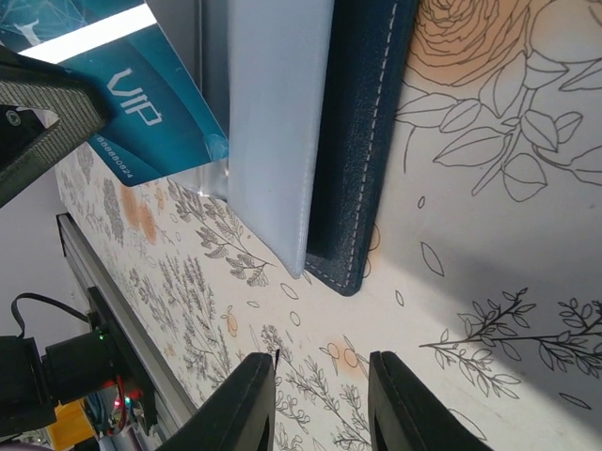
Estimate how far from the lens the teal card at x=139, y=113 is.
Approximately 5.9 inches.
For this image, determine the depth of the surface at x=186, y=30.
Approximately 6.4 inches.
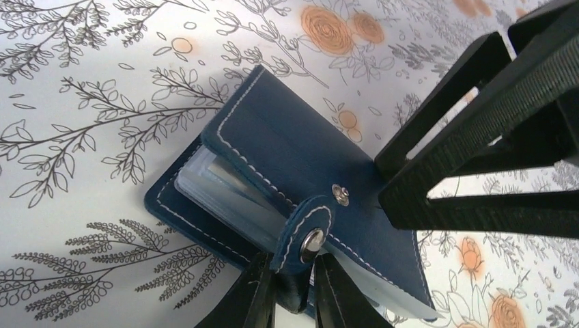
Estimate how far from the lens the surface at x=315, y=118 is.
Approximately 5.1 inches.
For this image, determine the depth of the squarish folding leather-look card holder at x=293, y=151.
Approximately 4.0 inches.
